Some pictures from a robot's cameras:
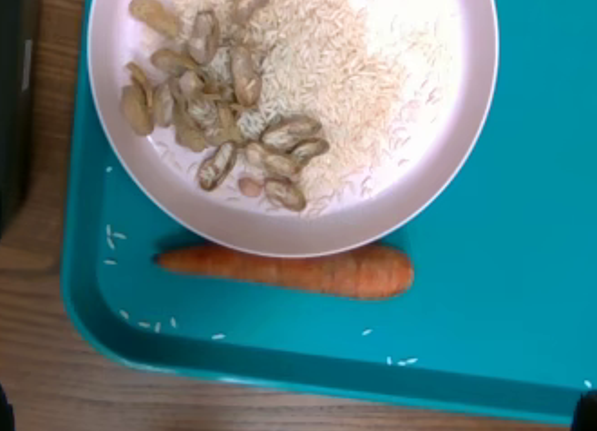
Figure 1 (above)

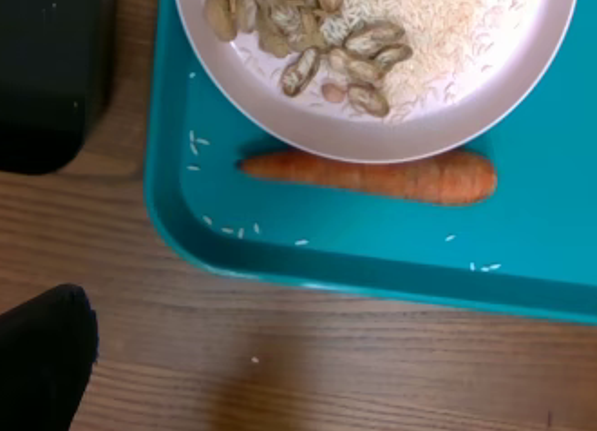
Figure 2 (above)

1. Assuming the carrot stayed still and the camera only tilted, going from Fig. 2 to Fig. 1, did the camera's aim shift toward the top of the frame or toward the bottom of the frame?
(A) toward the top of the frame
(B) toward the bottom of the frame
A
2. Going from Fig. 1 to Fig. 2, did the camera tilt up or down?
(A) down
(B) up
A
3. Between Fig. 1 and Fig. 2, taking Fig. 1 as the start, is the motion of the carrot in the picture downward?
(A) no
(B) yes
A
